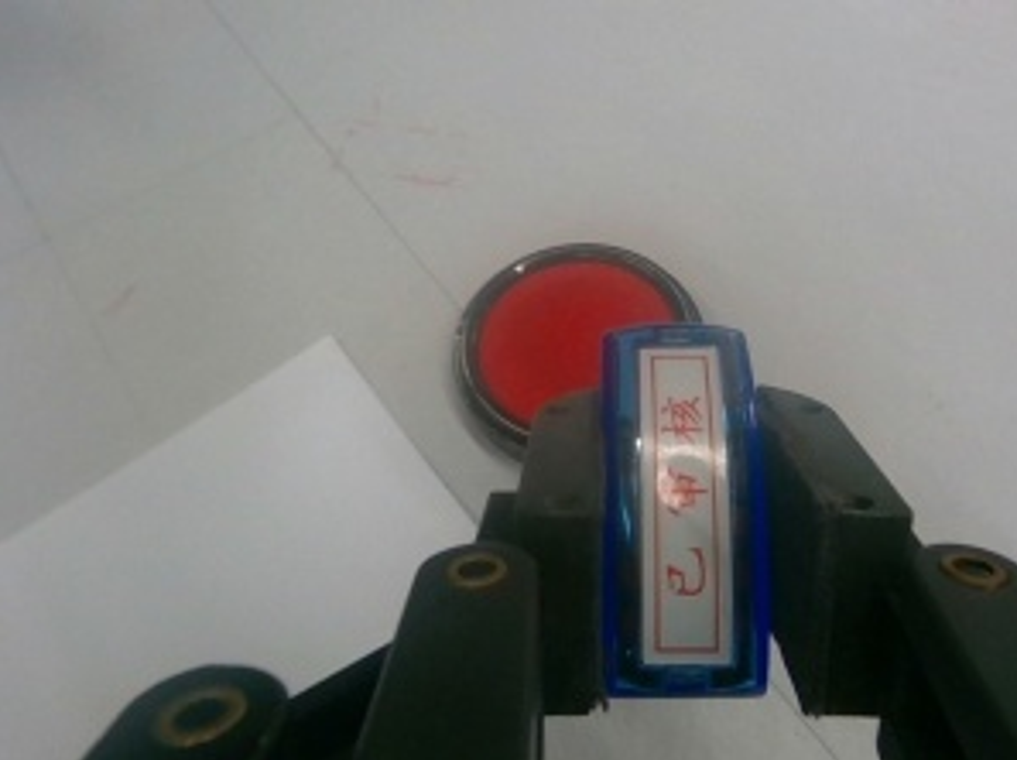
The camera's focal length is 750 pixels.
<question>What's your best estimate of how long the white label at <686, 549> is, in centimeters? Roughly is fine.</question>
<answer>roughly 4cm</answer>
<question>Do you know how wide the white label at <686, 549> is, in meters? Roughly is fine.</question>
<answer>roughly 0.01m</answer>
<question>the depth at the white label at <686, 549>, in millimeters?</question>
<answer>roughly 90mm</answer>
